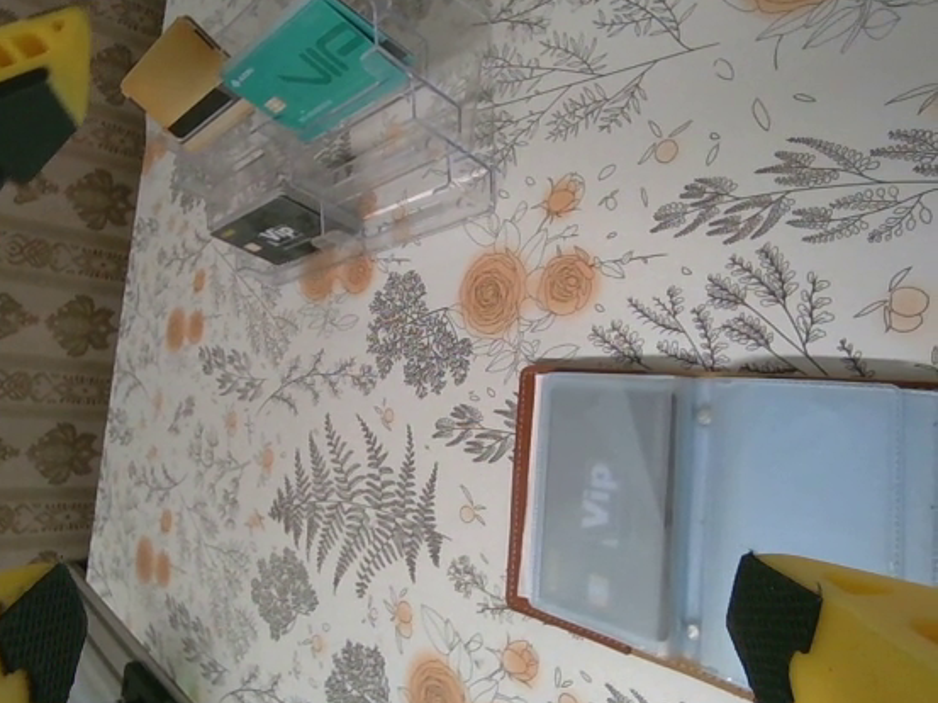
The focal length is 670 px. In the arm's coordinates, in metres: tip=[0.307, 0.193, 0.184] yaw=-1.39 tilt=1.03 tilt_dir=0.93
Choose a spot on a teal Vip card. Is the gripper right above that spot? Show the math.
Teal Vip card: at (318, 70)
Going straight down, the gripper lands at: (805, 534)
Offset right in the picture ≈ -0.155 m
Offset up in the picture ≈ 0.210 m
Picture right, in the arm's axes = (cos(yaw), sin(yaw)) = (cos(-1.39), sin(-1.39)) = (0.180, -0.984)
Picture up, in the arm's axes = (-sin(yaw), cos(yaw)) = (0.984, 0.180)
Move = offset right × picture right + offset up × picture up = -0.155 × (0.180, -0.984) + 0.210 × (0.984, 0.180) = (0.179, 0.190) m
Goal = tip + move = (0.307, 0.193) + (0.179, 0.190) = (0.486, 0.383) m
Distance to move = √(0.179² + 0.190²) = 0.261 m
Lined up (within 0.02 m)? 0.261 ≥ 0.02, so no
